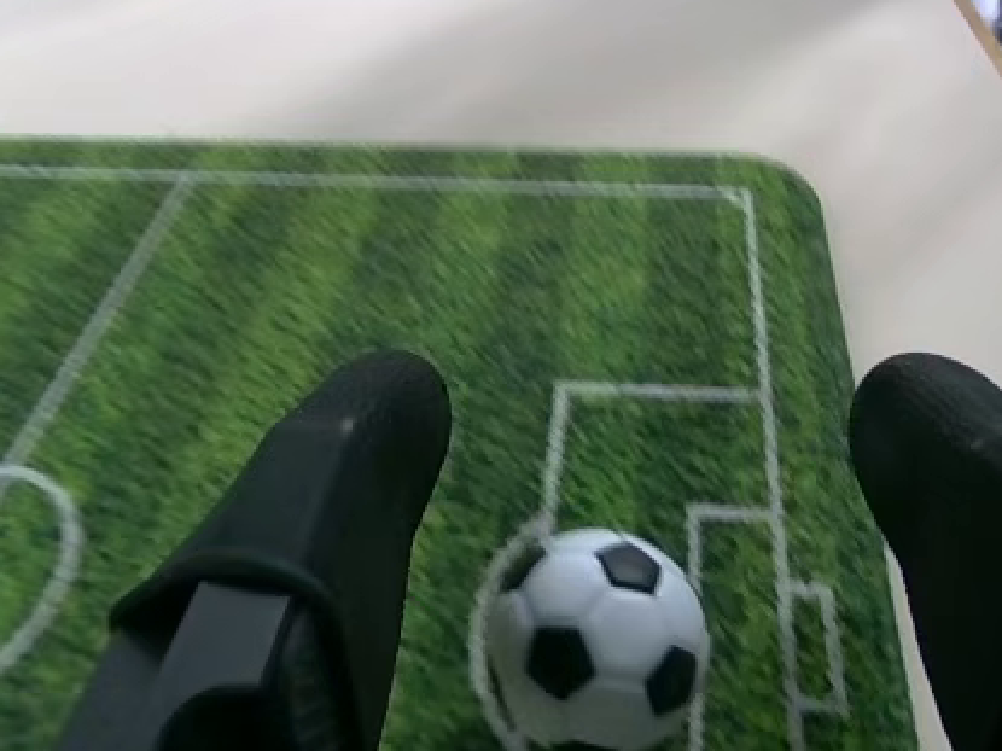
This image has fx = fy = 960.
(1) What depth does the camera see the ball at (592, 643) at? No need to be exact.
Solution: Its depth is about 10 cm.
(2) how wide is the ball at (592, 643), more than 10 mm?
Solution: yes
